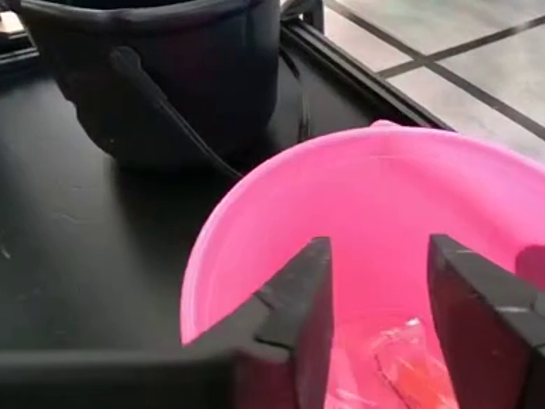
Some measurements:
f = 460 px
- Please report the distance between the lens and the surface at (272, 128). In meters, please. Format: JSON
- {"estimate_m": 0.389}
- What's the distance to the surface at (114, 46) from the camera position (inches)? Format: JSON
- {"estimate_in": 10.0}
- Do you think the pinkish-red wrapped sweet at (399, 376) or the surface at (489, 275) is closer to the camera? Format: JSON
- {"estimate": "surface at (489, 275)"}
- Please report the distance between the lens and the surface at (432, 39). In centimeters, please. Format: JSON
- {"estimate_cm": 223.5}
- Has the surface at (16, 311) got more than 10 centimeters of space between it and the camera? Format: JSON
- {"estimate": true}
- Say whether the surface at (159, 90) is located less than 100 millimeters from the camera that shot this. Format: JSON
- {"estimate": false}
